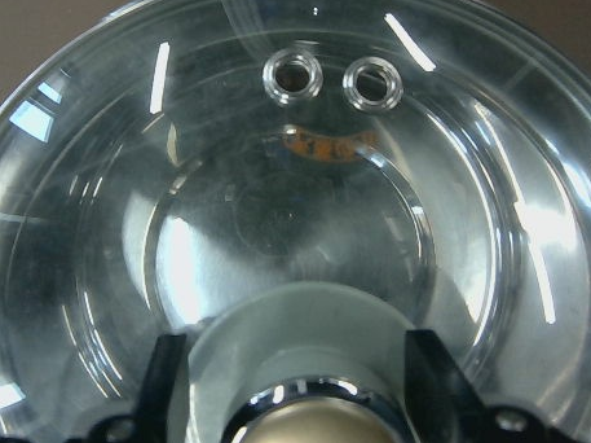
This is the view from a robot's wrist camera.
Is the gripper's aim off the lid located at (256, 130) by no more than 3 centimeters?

No

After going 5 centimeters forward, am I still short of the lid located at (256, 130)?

Yes

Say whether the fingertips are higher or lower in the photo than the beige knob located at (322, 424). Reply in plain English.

The fingertips are higher in the photo.

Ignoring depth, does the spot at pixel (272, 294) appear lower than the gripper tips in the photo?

No.

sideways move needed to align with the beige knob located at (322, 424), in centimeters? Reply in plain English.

Should be 0.4 centimeters to the right.

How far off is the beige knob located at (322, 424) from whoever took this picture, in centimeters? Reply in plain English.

The depth is 13.3 centimeters.

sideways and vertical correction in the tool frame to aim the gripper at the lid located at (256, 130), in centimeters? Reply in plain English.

It's 0.9 centimeters to the left and 5.3 centimeters up in the gripper's frame.

